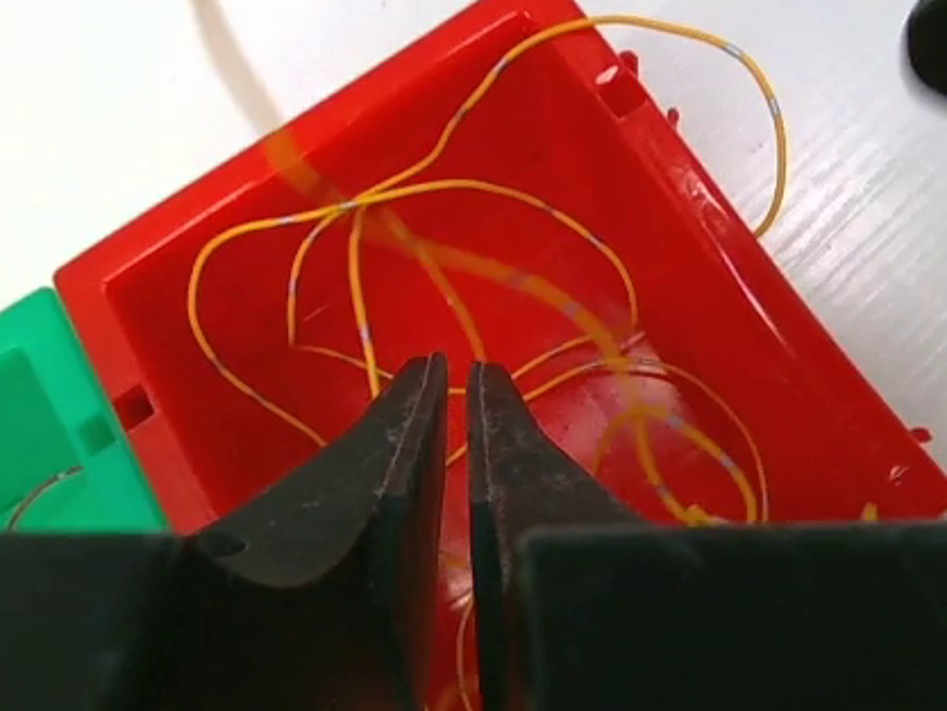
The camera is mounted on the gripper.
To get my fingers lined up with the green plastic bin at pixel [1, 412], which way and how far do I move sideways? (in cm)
left 9.9 cm
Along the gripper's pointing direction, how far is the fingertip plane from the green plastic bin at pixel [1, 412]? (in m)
0.016 m
